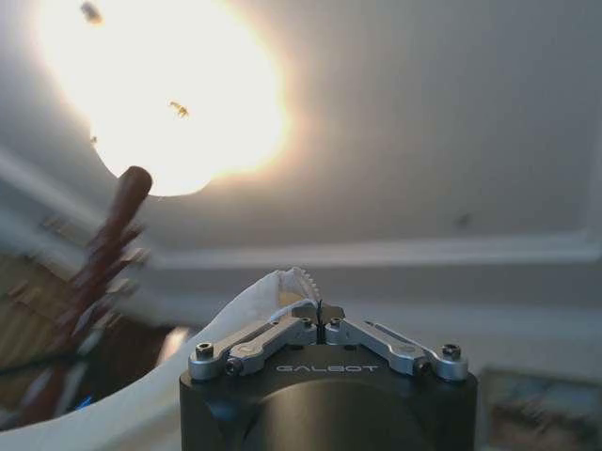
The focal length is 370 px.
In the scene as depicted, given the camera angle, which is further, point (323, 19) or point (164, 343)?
point (164, 343)

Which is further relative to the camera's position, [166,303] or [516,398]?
[166,303]

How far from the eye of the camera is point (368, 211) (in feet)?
8.224

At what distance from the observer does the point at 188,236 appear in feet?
11.686

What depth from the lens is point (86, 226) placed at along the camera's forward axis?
3.583 meters

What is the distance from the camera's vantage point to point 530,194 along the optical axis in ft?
6.572

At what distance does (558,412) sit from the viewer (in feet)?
8.658

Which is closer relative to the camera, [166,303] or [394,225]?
[394,225]

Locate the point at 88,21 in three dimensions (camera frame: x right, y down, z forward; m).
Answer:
(-0.921, -0.925, 1.620)

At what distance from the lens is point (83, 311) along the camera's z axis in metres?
0.854

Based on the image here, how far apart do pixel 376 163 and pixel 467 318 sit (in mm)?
1985

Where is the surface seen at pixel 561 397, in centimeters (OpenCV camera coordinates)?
(193.5, 123.8, 267.0)

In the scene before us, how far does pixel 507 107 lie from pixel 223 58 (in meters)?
1.257

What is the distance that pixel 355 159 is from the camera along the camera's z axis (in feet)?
6.764

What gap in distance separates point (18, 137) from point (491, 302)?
152.96 inches

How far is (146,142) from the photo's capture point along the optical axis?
5.540 ft

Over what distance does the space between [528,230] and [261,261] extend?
2.133m

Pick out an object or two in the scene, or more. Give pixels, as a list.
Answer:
- fabric [274,287]
